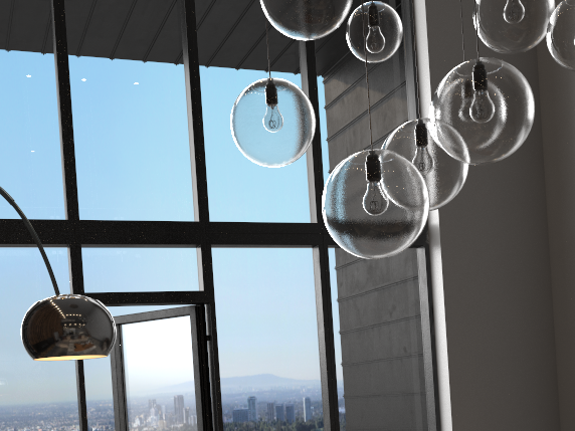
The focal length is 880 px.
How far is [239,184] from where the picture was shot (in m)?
6.31

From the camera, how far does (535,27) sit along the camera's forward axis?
2.51 meters

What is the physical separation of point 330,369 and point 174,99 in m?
2.12

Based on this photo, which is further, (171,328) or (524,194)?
(524,194)

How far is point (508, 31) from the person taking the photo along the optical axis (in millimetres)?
2512

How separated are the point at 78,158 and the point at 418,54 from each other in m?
2.63

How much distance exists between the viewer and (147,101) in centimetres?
620

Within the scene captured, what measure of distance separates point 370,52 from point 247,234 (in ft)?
11.6

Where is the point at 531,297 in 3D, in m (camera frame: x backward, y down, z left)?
(-6.66, 0.61, -1.85)

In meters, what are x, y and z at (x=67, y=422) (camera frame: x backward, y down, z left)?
(-5.55, 1.31, 1.42)

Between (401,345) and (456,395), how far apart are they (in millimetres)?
560

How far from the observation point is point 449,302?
6.40 meters

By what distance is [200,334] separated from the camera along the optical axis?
235 inches

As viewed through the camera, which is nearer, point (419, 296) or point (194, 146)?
point (194, 146)

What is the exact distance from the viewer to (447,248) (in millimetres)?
6489

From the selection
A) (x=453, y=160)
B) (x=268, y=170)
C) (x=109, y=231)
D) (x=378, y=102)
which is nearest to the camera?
(x=453, y=160)

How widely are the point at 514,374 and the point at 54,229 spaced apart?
11.3 feet

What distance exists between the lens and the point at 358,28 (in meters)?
2.68

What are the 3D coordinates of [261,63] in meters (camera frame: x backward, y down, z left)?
(-6.56, -1.04, 0.18)

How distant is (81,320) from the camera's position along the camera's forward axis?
2936 millimetres

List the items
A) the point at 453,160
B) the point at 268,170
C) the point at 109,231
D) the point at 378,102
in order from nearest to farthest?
the point at 453,160
the point at 109,231
the point at 268,170
the point at 378,102

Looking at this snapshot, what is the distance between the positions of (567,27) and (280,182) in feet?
14.0

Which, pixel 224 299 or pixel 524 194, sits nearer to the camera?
pixel 224 299
